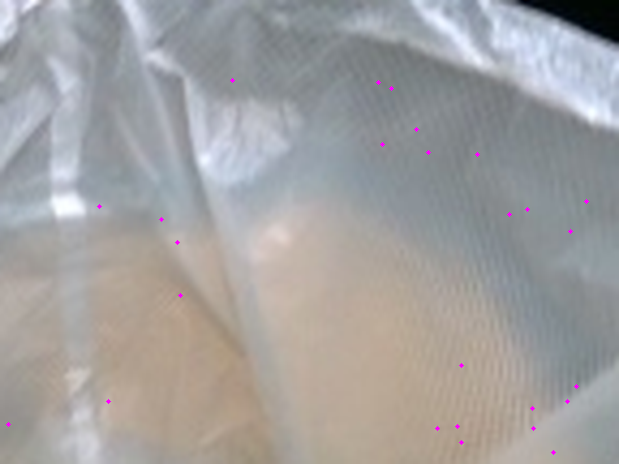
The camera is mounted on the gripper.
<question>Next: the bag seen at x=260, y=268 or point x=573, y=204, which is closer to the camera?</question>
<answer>point x=573, y=204</answer>
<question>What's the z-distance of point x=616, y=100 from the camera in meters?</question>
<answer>about 0.241 metres</answer>
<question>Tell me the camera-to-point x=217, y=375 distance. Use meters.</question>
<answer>about 0.344 metres</answer>
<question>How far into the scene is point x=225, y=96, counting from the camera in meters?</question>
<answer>about 0.281 metres</answer>
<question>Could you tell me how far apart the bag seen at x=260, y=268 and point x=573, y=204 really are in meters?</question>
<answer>about 0.099 metres</answer>
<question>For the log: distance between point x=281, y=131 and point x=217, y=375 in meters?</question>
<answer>about 0.104 metres</answer>
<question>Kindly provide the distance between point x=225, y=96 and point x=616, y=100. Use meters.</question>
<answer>about 0.106 metres</answer>
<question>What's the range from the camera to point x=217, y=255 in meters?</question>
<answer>about 0.303 metres</answer>
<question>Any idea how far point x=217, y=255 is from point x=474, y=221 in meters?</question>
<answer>about 0.081 metres</answer>
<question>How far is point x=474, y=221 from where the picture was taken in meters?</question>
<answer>about 0.279 metres</answer>
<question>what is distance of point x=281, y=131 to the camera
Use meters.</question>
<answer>about 0.289 metres</answer>
